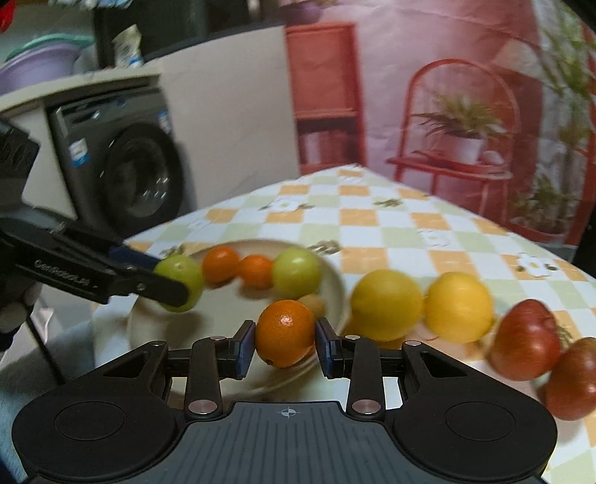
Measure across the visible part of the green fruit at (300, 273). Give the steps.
Actual size: about 4.3 cm
Opposite edges: (272, 273), (322, 273)
Size in pixels = 322 - 272 = 50 px
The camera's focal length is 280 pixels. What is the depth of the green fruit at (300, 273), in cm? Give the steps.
Depth = focal length * actual size / size in pixels = 280 * 4.3 / 50 = 24.1 cm
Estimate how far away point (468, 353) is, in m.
0.184
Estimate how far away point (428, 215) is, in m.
0.384
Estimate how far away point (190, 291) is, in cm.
20.0
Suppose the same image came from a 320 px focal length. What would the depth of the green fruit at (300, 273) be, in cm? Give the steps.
Depth = focal length * actual size / size in pixels = 320 * 4.3 / 50 = 27.5 cm
